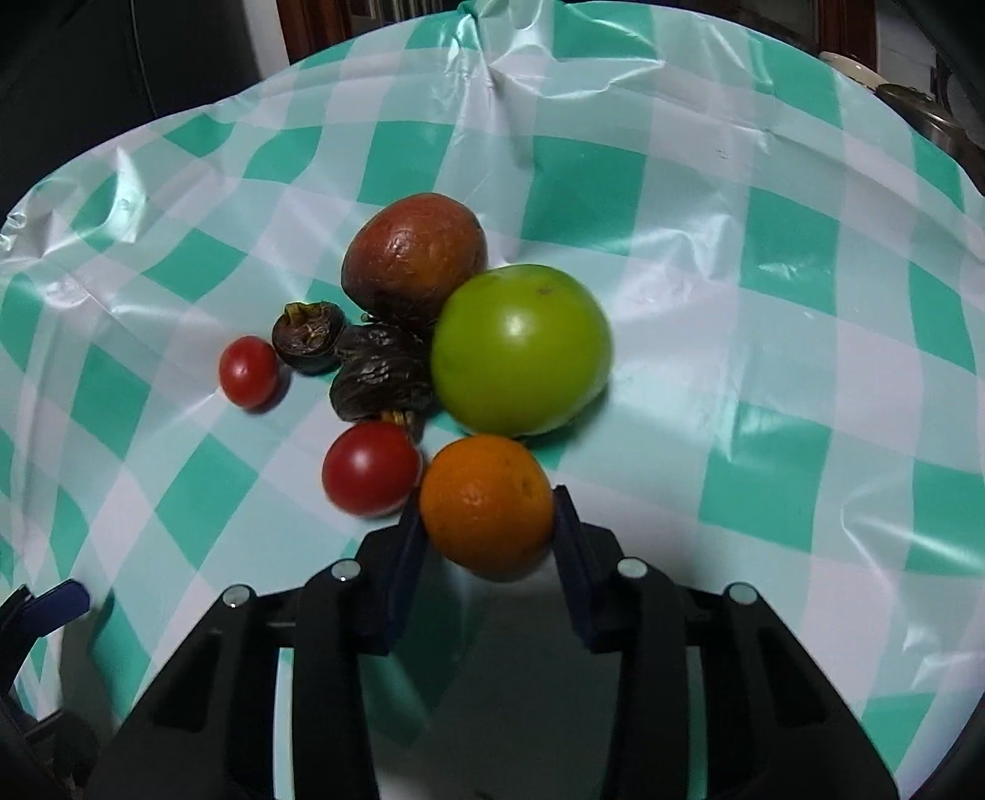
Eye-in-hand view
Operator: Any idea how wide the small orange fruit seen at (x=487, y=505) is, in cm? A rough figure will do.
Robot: 4 centimeters
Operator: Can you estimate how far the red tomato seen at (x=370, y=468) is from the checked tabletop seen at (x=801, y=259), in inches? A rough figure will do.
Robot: 8 inches
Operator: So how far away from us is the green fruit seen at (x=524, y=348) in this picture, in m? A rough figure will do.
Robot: 0.11 meters
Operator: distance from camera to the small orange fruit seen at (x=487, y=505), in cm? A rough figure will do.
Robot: 10 centimeters
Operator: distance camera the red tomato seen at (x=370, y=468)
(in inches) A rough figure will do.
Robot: 5 inches
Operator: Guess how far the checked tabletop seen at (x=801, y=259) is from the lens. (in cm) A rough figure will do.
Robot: 13 centimeters
